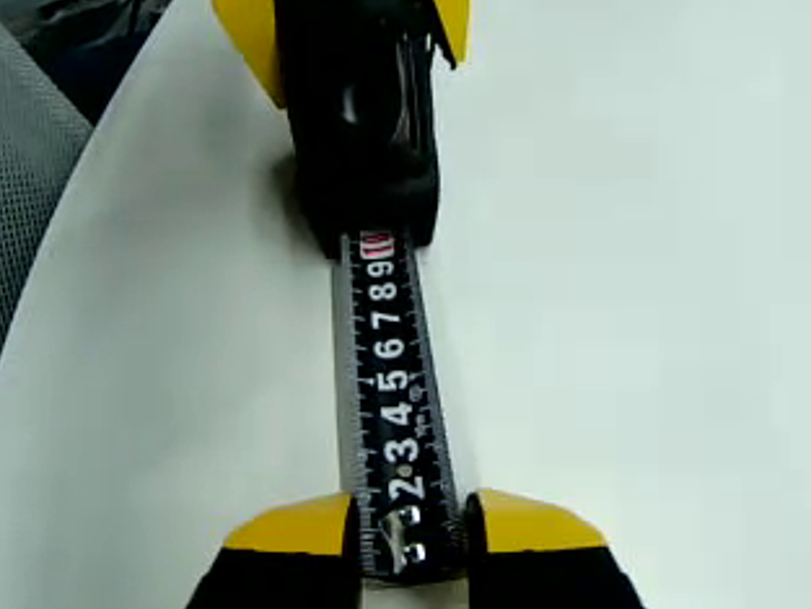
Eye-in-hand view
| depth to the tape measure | 12 centimeters |
